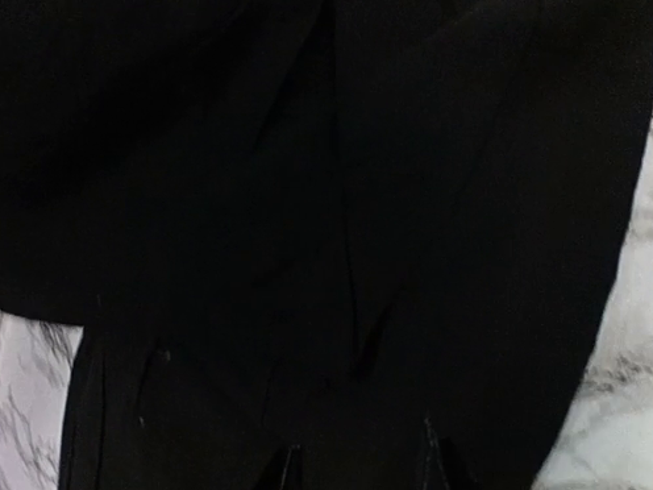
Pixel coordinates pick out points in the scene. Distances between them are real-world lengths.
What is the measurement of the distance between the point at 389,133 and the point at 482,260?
6.5 cm

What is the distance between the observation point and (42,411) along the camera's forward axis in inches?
11.95

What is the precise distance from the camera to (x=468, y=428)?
5.88 inches

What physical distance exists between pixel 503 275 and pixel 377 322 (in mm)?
52

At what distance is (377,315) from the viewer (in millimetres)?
175

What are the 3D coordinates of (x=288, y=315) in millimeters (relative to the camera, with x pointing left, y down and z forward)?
(16, 30, 190)

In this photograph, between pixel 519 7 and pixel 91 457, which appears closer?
pixel 519 7

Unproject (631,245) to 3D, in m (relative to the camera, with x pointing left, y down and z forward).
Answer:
(-0.111, 0.001, 0.140)

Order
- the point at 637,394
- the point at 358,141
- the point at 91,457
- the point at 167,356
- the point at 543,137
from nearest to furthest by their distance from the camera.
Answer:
the point at 637,394 < the point at 543,137 < the point at 358,141 < the point at 167,356 < the point at 91,457

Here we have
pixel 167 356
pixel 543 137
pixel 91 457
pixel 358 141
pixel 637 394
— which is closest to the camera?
pixel 637 394

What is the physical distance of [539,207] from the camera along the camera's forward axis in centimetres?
15.4

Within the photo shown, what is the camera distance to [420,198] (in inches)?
6.86

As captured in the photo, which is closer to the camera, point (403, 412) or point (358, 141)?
point (403, 412)

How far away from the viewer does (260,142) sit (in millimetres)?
203

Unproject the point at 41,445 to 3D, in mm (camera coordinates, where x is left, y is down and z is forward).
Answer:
(236, 165, 298)

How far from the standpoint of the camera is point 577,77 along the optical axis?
0.15m

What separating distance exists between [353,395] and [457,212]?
0.08 m

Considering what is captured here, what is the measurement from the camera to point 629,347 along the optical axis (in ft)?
0.44

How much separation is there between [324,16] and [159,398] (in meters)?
0.22

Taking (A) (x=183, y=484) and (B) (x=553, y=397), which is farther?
(A) (x=183, y=484)

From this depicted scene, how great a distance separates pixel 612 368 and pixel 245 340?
152mm

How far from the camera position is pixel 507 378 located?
147 mm

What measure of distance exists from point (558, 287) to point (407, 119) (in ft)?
0.30
